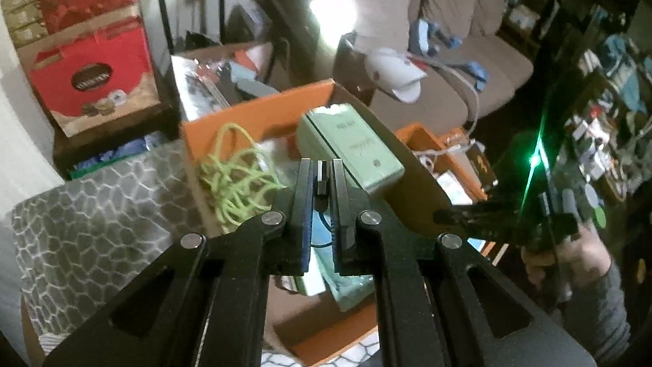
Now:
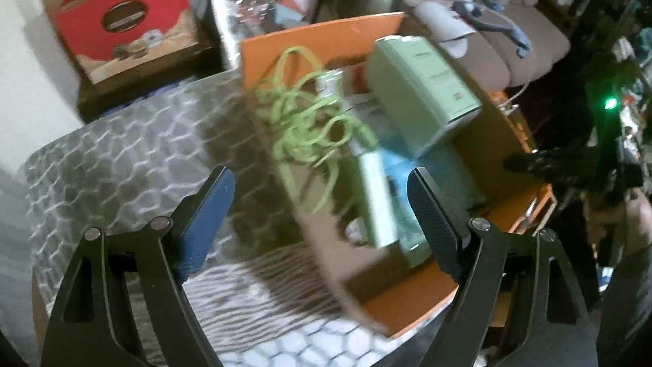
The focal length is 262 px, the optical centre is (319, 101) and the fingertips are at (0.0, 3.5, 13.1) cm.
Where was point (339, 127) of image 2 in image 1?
[271, 194]
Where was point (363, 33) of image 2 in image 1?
[296, 104]
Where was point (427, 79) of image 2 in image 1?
[347, 149]
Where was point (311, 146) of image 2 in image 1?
[248, 210]
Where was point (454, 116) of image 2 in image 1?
[373, 182]
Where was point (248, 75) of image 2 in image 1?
[193, 148]
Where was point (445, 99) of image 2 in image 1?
[364, 167]
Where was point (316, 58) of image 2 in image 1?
[248, 134]
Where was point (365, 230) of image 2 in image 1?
[293, 283]
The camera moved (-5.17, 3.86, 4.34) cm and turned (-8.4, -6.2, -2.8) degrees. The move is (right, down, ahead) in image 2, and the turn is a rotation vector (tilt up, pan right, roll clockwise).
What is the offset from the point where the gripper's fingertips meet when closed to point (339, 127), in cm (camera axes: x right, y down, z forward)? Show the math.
Same point in image 1: (271, 194)
Lens distortion: too large to triangulate
Depth ≈ 30.9 cm
Right of the camera = (x − centre x) × depth ÷ focal length = (339 − 319) × 30.9 ÷ 262 = 2.4 cm
Down from the camera = (y − centre y) × depth ÷ focal length = (127 − 101) × 30.9 ÷ 262 = 3.1 cm
Offset = (right, down, depth) − fingertips = (2.4, 3.1, 30.9) − (0.0, 3.5, 13.1) = (2.4, -0.4, 17.8) cm
Between the fingers? no
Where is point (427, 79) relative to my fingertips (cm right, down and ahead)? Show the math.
Same point in image 1: (347, 149)
Lens distortion: too large to triangulate
Depth ≈ 26.0 cm
Right of the camera ≈ 11.4 cm
Down from the camera ≈ -2.4 cm
Offset = (right, down, depth) − fingertips = (11.4, -2.4, 26.0) − (0.0, 3.5, 13.1) = (11.4, -5.9, 12.9) cm
Between the fingers? no
